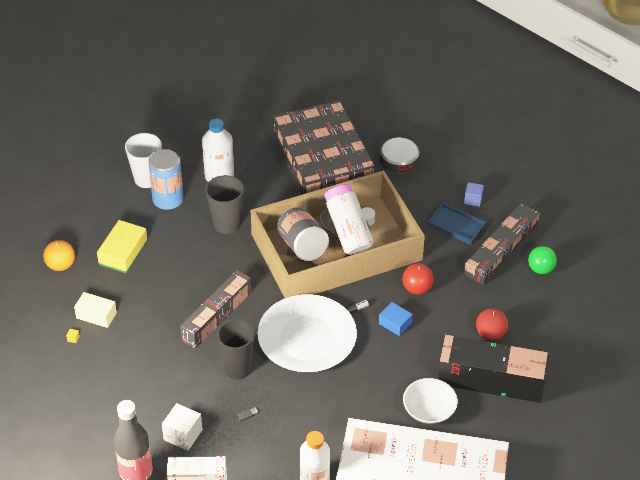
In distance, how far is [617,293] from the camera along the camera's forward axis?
3016mm

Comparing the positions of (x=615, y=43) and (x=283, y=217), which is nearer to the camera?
(x=283, y=217)

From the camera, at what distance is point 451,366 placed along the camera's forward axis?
2809 millimetres

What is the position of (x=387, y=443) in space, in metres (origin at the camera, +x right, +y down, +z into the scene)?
(0.122, 0.369, 2.707)

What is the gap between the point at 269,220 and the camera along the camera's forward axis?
3098mm

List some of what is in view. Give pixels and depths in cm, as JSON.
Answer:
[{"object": "cup", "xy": [225, 202], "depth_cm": 303.1}, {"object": "block", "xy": [395, 318], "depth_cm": 293.3}]

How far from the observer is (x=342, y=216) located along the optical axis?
2983mm

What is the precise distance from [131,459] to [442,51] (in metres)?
1.374

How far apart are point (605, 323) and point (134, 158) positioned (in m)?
1.027

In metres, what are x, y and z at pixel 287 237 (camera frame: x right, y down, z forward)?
(-0.065, -0.005, 2.993)

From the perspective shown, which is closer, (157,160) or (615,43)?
(157,160)

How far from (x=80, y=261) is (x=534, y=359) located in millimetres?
949

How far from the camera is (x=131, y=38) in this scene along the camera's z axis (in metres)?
3.536

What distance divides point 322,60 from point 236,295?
766mm

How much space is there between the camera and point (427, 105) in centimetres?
338.6

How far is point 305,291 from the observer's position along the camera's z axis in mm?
2992

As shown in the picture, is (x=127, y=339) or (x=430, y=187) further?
(x=430, y=187)

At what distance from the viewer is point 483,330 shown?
2902 millimetres
